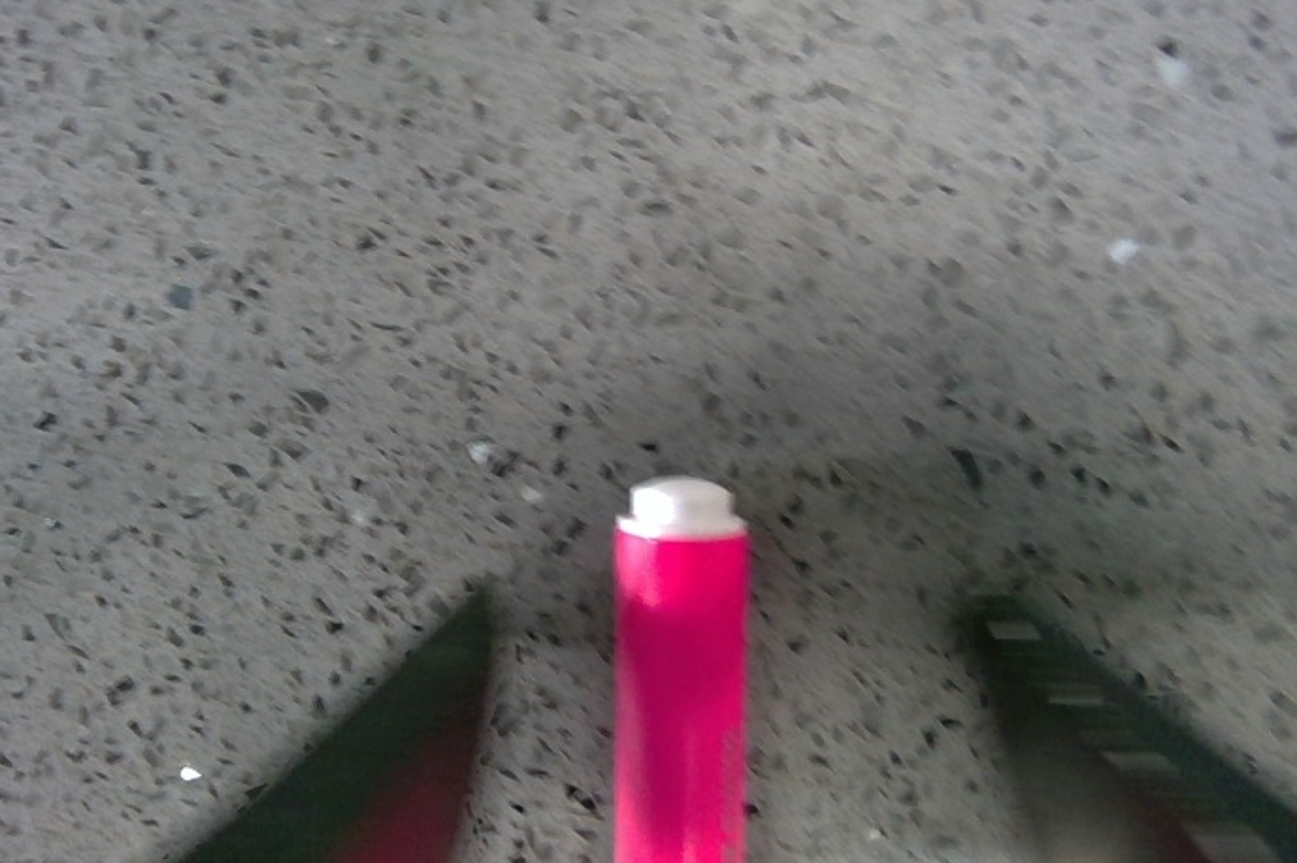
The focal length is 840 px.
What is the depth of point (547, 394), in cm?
10.9
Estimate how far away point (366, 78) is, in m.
0.114
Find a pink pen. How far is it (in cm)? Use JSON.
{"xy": [679, 534], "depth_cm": 10.2}
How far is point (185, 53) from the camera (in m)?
0.118
